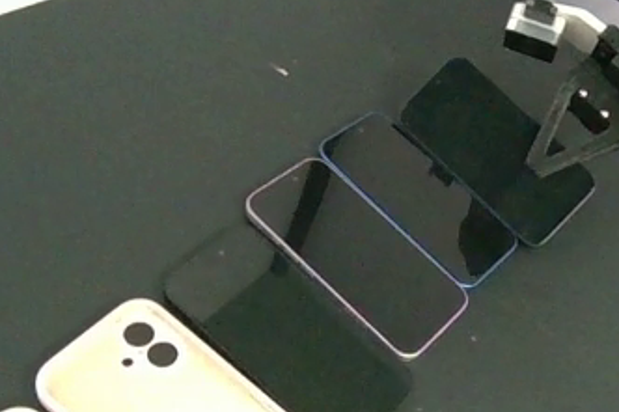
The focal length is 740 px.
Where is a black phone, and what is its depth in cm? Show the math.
Position in the image: (461, 120)
Edge pixels: (425, 86), (568, 217)
Apparent size = √((568 - 425)² + (217 - 86)²) = 194 px
Real size ≈ 15.6 cm
Distance from the camera = focal length × real size / apparent size = 740 × 15.6 / 194 = 59.5 cm
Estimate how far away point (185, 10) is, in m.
0.559
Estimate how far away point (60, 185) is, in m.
0.435
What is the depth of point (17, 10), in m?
0.503
